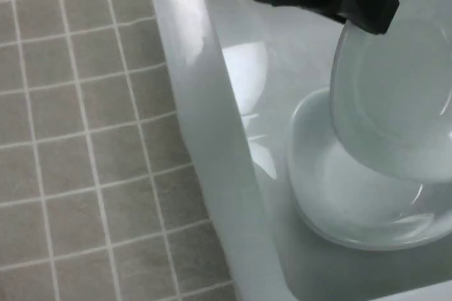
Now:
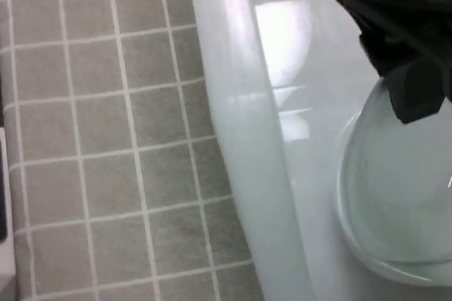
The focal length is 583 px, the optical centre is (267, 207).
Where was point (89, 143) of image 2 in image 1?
[52, 183]
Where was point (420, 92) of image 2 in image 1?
moved
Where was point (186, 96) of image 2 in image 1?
[146, 133]
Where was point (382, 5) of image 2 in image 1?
moved
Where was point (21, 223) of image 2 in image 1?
out of view
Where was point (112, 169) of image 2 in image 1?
[75, 207]
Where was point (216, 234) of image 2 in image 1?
[181, 263]
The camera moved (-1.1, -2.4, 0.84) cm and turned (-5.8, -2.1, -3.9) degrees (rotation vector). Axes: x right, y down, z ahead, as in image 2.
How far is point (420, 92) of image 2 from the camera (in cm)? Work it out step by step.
Match in image 1: it moved, so can't triangulate
Depth by eye ≈ 26.5 cm
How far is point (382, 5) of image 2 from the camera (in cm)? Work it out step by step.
Match in image 1: it moved, so can't triangulate
Depth by eye ≈ 23.2 cm
